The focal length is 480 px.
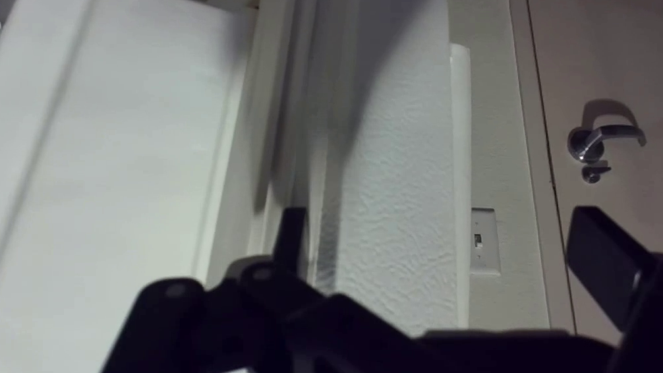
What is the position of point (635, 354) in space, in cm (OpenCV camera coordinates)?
(5.1, 2.8, 7.9)

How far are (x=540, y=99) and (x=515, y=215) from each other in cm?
28.1

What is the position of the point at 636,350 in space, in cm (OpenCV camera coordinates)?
(5.2, 2.8, 8.1)

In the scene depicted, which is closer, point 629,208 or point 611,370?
point 611,370

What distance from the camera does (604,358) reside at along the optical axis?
3.50 inches

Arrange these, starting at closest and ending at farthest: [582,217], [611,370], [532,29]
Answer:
[611,370] → [582,217] → [532,29]

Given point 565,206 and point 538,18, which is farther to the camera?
point 538,18

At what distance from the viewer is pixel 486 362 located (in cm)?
8.9

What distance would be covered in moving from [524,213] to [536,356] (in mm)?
861

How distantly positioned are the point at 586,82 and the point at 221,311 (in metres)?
1.114

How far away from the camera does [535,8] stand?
1.107 m

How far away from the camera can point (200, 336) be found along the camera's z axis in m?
0.109

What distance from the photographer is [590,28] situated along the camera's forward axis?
109.2 centimetres

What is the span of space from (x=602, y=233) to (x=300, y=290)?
92 mm

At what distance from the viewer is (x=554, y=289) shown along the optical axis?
2.739 feet

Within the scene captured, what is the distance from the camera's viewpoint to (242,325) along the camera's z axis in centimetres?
11.5

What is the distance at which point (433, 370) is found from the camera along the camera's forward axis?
0.250ft

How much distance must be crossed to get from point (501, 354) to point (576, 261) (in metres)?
0.081

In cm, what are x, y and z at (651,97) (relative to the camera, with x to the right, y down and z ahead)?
(69.7, -19.3, 102.3)

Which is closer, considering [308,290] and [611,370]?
[611,370]

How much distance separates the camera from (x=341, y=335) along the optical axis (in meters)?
0.088

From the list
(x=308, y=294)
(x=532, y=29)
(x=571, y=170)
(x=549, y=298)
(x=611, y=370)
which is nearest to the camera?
(x=611, y=370)

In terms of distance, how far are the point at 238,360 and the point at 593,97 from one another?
1.096 m
